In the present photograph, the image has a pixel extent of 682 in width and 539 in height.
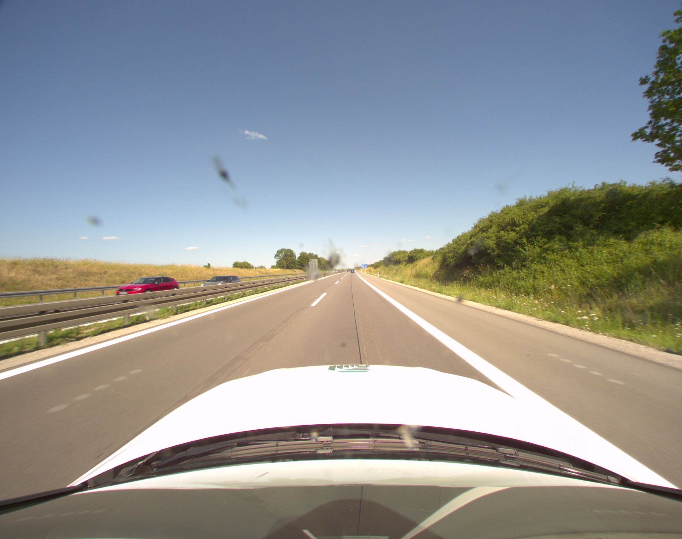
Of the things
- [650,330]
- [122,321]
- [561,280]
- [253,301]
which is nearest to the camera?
[650,330]

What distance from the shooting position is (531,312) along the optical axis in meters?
8.63

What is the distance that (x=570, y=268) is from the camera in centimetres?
1021

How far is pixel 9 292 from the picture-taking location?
55.6 feet

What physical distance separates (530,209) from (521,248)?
308 cm

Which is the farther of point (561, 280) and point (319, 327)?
point (561, 280)

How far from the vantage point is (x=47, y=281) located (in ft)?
65.0

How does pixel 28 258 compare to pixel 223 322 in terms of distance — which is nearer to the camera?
pixel 223 322

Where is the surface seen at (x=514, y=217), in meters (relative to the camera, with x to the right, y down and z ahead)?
(9.99, -2.96, 15.13)

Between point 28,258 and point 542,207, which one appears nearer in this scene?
point 542,207

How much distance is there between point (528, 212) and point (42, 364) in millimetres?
19639

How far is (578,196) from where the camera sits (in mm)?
13825

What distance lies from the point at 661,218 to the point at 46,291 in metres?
32.9

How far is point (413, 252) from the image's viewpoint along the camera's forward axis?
151 feet

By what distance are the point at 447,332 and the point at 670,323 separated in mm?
5365

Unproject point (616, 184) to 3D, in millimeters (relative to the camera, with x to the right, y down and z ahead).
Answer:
(15989, -4873, 15057)

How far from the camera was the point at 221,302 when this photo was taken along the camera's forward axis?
12567 millimetres

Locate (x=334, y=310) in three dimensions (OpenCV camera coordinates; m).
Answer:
(-0.42, 1.58, 9.61)

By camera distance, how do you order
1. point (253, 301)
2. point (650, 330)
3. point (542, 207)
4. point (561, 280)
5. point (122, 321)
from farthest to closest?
point (542, 207) > point (253, 301) > point (561, 280) > point (122, 321) > point (650, 330)

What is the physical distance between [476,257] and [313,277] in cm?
3171

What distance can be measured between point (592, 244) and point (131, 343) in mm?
16114

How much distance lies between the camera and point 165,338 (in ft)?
19.5

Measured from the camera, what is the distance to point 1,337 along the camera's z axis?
4.49 meters
